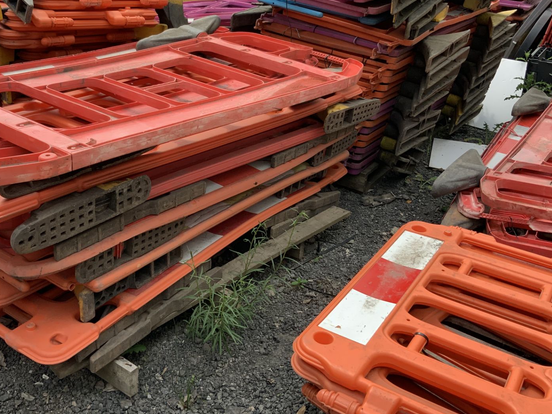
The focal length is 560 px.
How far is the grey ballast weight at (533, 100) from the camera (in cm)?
466.8
